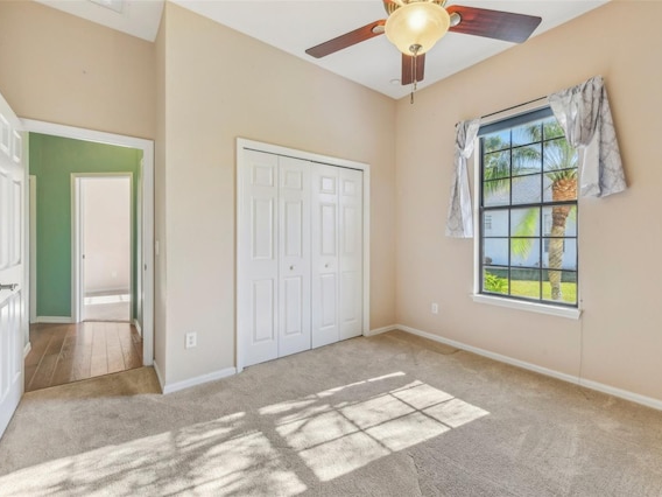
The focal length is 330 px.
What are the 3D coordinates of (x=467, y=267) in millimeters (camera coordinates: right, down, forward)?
(1454, 202, 3473)

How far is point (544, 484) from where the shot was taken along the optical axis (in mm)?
1591

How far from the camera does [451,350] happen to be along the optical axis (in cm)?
348

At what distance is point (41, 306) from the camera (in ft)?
15.2

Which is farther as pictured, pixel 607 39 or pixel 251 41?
pixel 251 41

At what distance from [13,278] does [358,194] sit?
10.0 feet

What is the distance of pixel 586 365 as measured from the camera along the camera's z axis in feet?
8.59

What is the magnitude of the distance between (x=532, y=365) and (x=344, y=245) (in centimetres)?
218

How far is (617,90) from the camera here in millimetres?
2426

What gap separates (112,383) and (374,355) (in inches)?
91.4

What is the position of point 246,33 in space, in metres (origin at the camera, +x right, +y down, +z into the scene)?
(-0.75, -1.92, 3.00)

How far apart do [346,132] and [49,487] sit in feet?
11.9

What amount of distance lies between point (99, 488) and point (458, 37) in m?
3.96

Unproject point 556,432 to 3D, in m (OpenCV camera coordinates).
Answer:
(1.40, 1.14, 2.02)

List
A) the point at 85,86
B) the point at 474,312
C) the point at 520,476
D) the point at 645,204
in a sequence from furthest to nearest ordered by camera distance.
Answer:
1. the point at 474,312
2. the point at 85,86
3. the point at 645,204
4. the point at 520,476

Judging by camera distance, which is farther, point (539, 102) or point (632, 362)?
point (539, 102)

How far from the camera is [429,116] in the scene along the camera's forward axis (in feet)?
12.5

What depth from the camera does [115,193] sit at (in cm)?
779

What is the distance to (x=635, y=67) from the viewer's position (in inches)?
91.8

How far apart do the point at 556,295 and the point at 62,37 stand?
463 cm

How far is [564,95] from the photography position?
2612mm

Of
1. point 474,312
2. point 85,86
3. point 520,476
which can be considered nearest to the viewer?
point 520,476

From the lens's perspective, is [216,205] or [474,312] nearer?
[216,205]
